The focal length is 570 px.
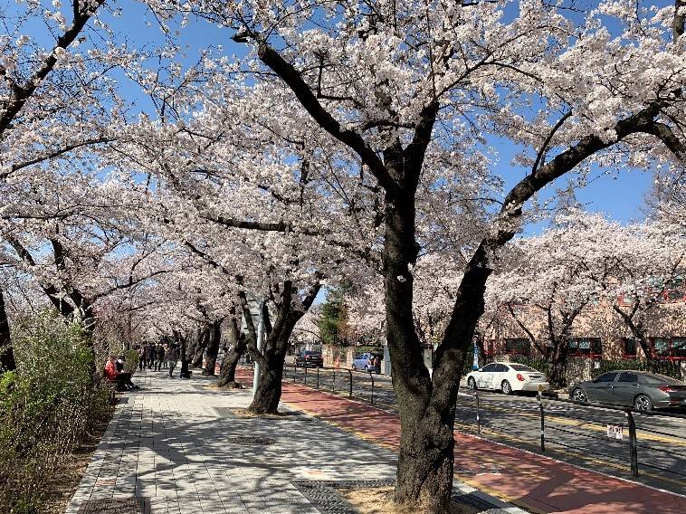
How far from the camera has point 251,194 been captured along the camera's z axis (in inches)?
548

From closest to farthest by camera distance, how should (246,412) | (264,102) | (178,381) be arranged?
(264,102) < (246,412) < (178,381)

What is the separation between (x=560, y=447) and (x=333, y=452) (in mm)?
5217

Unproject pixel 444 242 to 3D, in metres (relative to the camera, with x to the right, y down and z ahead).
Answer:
(1.98, -0.27, 11.09)

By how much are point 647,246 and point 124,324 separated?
2464 cm

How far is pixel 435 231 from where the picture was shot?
11.6 meters

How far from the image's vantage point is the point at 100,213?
448 inches

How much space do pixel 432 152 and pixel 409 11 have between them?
423 cm

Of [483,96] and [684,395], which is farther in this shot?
[684,395]

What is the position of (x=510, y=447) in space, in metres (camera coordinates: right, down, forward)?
(3.51, 3.98, 11.94)

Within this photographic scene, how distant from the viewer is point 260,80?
30.2 ft

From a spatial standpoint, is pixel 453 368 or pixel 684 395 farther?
pixel 684 395

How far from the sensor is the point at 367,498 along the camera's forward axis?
730 centimetres

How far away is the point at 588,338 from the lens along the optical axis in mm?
39094

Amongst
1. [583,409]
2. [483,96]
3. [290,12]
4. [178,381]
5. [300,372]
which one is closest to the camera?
[290,12]

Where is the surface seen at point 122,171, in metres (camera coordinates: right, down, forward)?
(-4.64, -1.80, 12.04)

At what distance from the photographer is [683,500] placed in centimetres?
775

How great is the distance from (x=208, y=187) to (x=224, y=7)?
5.77 m

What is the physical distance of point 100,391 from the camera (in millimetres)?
13125

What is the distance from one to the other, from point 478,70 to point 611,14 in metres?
2.15

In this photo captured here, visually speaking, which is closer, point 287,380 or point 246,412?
point 246,412

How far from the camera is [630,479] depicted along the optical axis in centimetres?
921

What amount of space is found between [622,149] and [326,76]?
4.88 m
